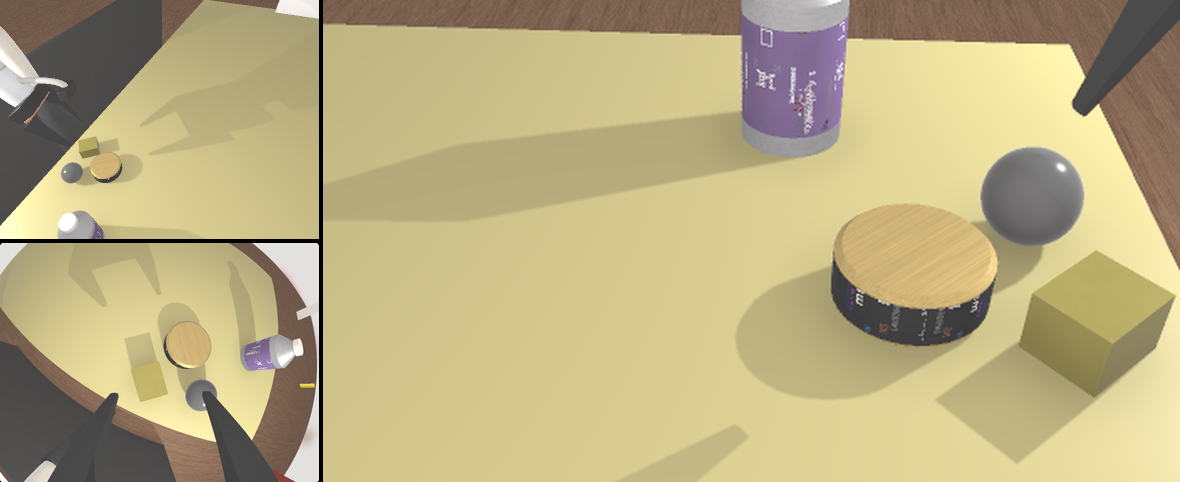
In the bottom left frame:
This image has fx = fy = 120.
what's the real distance the bottle at (270, 353) to the ball at (196, 393)
No need to be exact.
0.16 m

Can you tell how far the can at (187, 345) is from the camera? No need to be exact.
0.20 m

camera to the ball at (196, 393) distance pls
No need to be exact.
0.18 m

Distance from the spot at (142, 413) to the can at (187, 345)? No need to be exact.
0.15 m

